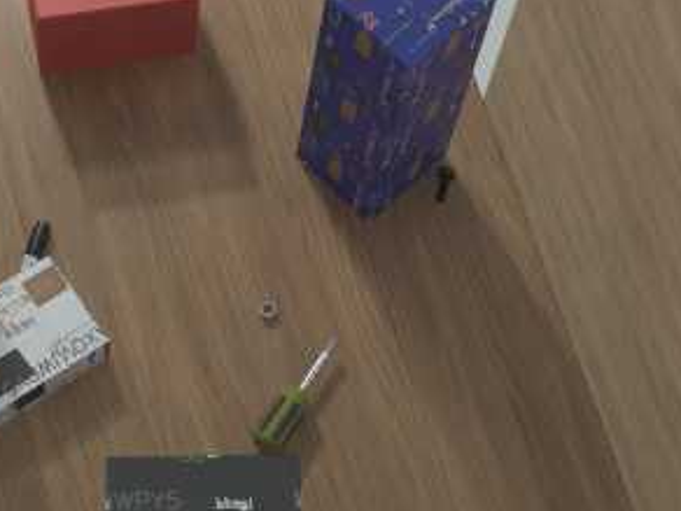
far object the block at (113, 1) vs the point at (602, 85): The point at (602, 85)
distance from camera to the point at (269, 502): 4.0 ft
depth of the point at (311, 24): 5.0 ft
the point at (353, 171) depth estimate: 4.7 ft
